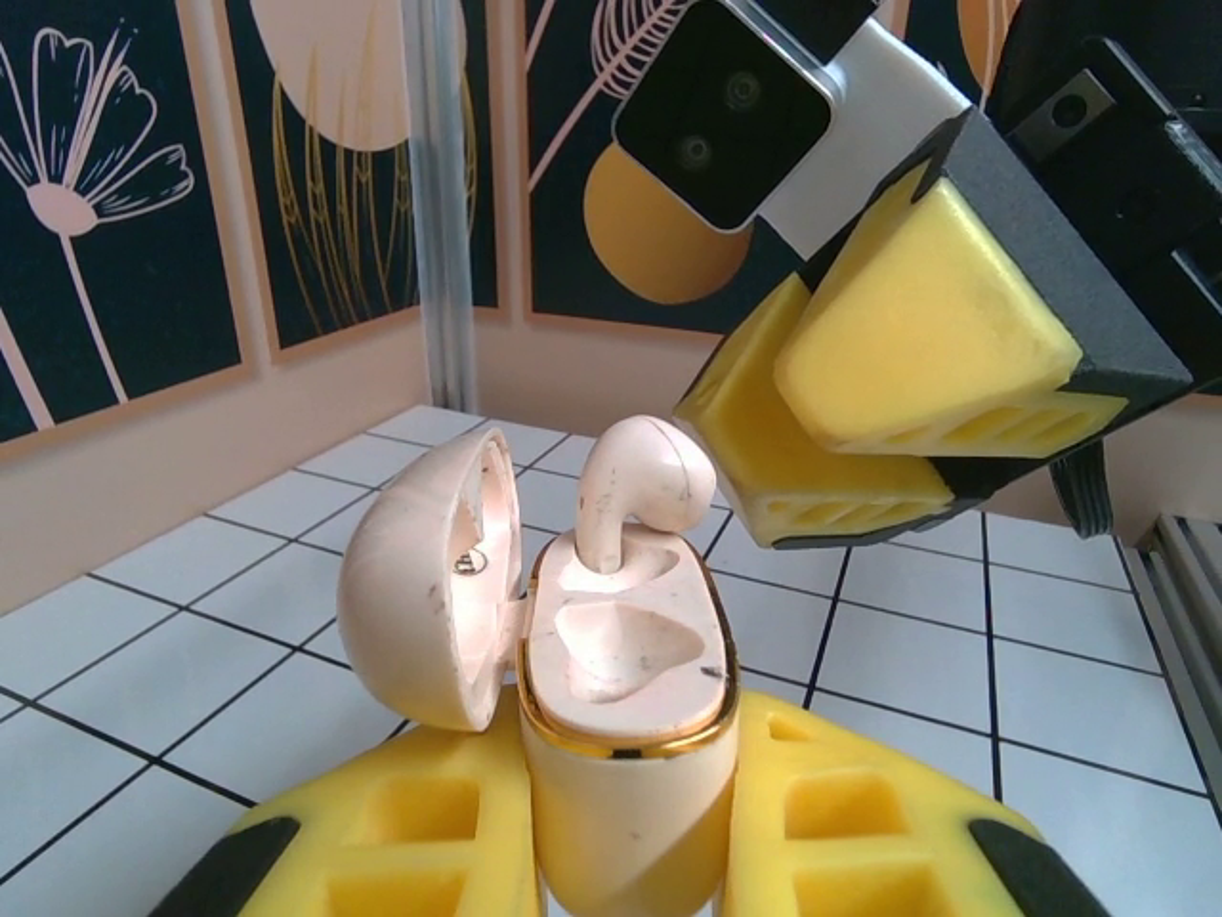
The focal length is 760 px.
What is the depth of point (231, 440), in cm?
64.1
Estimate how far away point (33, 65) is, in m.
0.456
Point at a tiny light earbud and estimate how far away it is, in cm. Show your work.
Pixel: (646, 472)
Edges: (576, 520), (700, 448)
Size in the image = √((700 - 576)² + (520 - 448)²) = 143 px
True size ≈ 1.9 cm
Distance = focal length × true size / size in the image = 760 × 1.9 / 143 = 10.1 cm
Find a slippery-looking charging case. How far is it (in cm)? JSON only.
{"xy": [621, 654], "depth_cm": 8.1}
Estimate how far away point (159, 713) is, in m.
0.416
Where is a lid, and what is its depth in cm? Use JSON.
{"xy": [430, 577], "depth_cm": 6.9}
